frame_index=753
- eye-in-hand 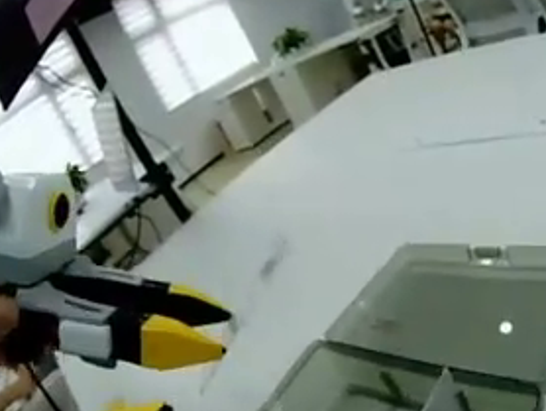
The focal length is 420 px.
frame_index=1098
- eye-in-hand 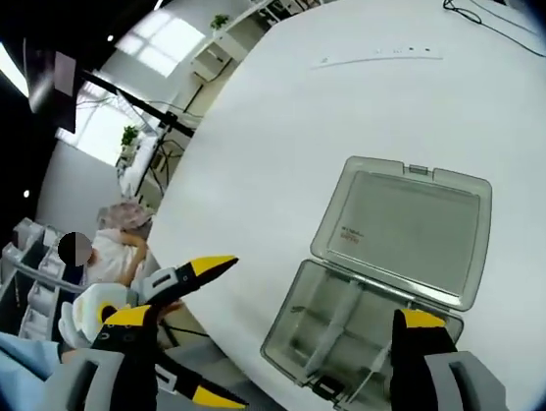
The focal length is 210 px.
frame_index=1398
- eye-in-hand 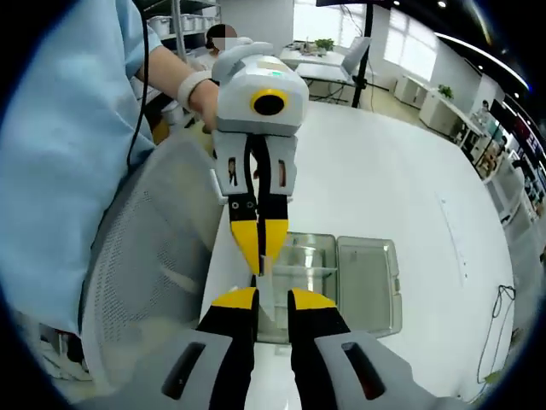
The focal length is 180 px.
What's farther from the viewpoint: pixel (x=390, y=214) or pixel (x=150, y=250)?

pixel (x=390, y=214)

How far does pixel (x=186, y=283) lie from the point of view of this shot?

27.8cm

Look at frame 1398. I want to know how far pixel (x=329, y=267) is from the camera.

26.0cm

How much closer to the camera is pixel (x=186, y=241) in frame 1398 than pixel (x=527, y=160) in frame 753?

10.2cm

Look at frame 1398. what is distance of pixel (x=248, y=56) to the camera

10.4cm

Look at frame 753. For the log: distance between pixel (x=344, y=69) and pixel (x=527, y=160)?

385.0cm

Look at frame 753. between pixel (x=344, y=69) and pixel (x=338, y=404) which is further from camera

pixel (x=344, y=69)

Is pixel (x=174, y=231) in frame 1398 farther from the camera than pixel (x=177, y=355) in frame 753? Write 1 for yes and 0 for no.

1

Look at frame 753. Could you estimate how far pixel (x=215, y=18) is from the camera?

516.7cm

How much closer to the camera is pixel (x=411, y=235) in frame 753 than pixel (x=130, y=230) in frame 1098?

77.0cm

